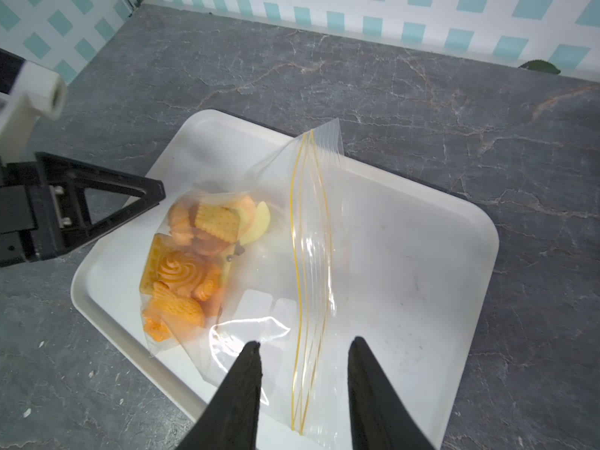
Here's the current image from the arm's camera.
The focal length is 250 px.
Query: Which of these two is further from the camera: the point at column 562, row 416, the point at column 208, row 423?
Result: the point at column 562, row 416
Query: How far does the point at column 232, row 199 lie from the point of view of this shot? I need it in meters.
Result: 0.276 m
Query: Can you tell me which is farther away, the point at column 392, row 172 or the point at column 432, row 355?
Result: the point at column 392, row 172
